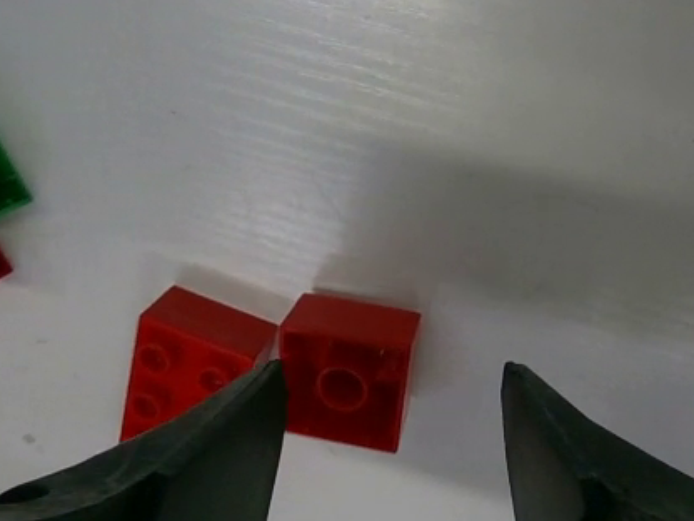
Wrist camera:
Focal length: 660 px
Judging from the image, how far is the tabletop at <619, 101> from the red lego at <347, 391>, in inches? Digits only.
3.6
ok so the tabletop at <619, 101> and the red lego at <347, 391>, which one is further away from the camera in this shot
red lego
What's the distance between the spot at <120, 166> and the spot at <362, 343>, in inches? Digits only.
3.1
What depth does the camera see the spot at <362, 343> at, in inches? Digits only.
6.0
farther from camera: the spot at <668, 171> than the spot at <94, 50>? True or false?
false
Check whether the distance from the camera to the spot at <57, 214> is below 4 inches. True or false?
false
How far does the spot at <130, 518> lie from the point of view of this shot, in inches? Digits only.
2.9
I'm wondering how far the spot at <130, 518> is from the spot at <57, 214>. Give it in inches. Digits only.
5.2
